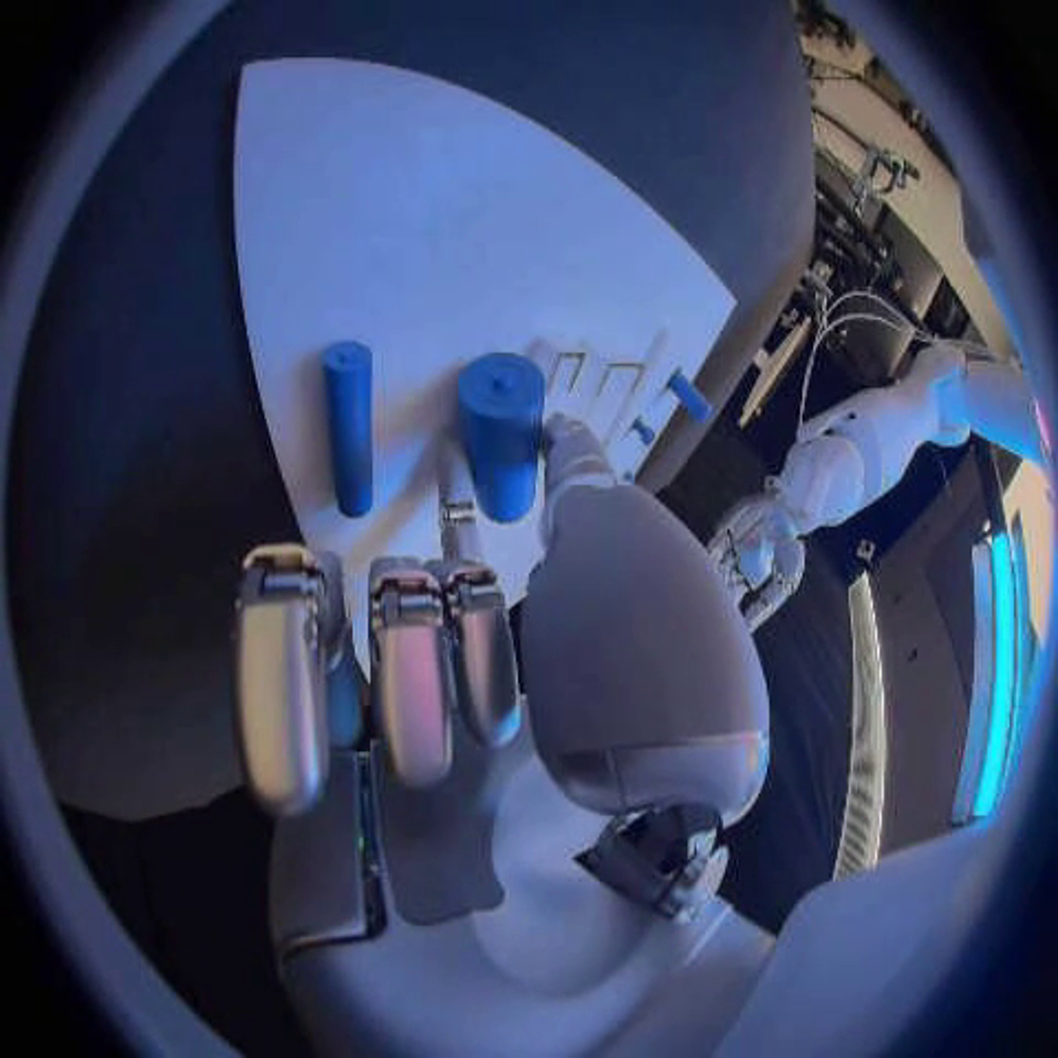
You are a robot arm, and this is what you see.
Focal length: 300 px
> Okay, and how long is the slimmer blue peg?
A: 0.8 in
B: 1.2 in
C: 3.0 in
D: 1.9 in
D
> Give an estimate of the distance between the slimmer blue peg and the thick blue cylinder.
A: 1.1 in
B: 2.0 in
B
> Is it the thick blue cylinder or the slimmer blue peg that's closer to the camera?
A: the slimmer blue peg
B: the thick blue cylinder
A
